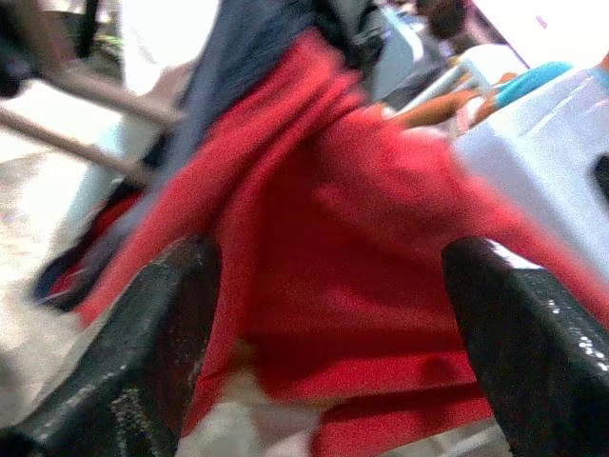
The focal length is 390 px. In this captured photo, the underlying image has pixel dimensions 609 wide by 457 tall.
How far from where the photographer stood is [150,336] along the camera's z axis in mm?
60

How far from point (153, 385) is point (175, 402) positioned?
0.011m

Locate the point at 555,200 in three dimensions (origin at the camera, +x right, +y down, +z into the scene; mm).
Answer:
(196, -18, 301)

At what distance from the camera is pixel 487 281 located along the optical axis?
0.263ft

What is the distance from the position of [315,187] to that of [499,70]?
1.391 m

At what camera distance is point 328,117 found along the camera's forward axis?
0.113 m

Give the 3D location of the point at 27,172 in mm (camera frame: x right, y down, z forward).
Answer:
(-607, -110, 844)

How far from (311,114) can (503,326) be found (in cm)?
7.3

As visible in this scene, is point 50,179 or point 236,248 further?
point 50,179

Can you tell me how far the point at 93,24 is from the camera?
90.3 cm

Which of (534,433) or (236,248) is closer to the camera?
(534,433)

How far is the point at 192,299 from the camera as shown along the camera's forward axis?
0.252 ft

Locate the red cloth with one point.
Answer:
(332, 237)

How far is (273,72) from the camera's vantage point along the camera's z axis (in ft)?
0.392

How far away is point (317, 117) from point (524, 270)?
0.221ft

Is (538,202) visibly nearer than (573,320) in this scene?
No

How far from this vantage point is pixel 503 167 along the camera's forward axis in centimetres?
31.8

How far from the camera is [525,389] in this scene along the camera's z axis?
67mm
